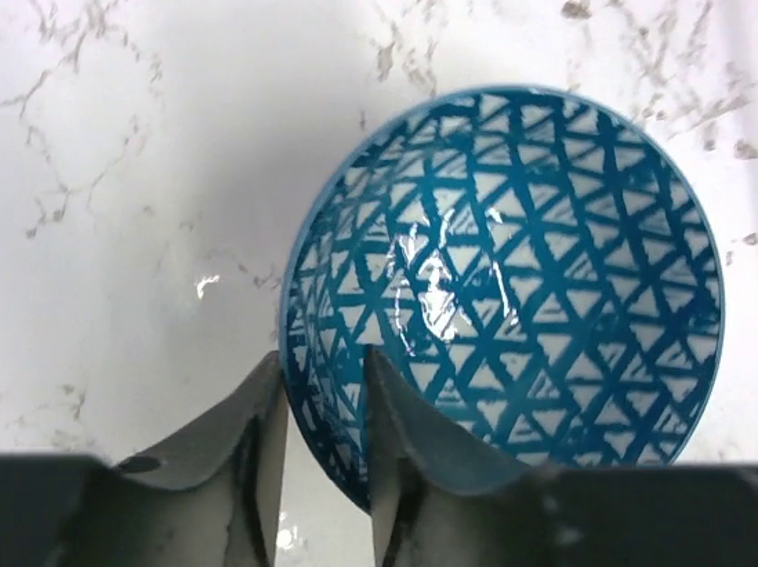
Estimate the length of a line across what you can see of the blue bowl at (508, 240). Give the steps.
Real size ≈ 12.1 cm
Edges: (281, 320), (715, 254)
Size in the image = √((715 - 281)² + (320 - 254)²) = 439 px
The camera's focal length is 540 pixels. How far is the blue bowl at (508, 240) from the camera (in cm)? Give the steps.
Distance from the camera = focal length × real size / size in the image = 540 × 12.1 / 439 = 14.9 cm
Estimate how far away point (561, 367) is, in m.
0.163
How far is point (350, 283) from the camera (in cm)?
15.9
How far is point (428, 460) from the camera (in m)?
0.075
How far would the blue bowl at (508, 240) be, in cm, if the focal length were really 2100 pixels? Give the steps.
Distance from the camera = focal length × real size / size in the image = 2100 × 12.1 / 439 = 57.9 cm
